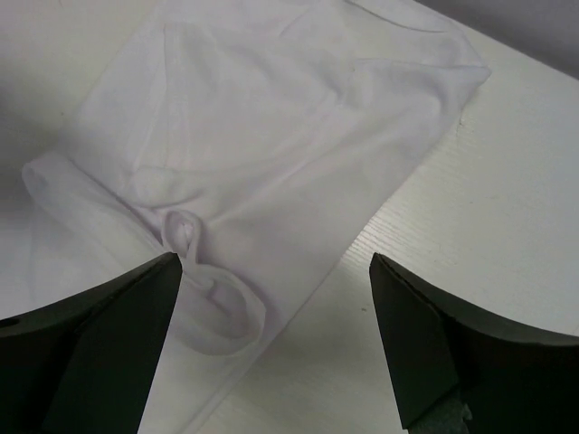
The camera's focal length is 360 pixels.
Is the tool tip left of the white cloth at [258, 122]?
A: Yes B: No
B
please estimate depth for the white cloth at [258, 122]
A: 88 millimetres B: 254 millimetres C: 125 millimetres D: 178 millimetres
B
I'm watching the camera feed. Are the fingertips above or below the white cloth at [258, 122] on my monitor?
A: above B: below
B
